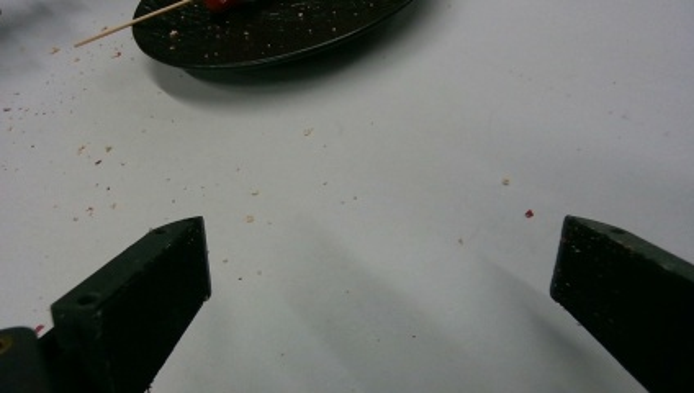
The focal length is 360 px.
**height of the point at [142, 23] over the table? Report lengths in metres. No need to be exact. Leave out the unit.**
0.02

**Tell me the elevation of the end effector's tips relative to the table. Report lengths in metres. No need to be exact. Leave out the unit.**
0.02

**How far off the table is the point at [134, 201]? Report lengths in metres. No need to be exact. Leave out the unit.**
0.00

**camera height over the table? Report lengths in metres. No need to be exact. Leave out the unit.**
0.12

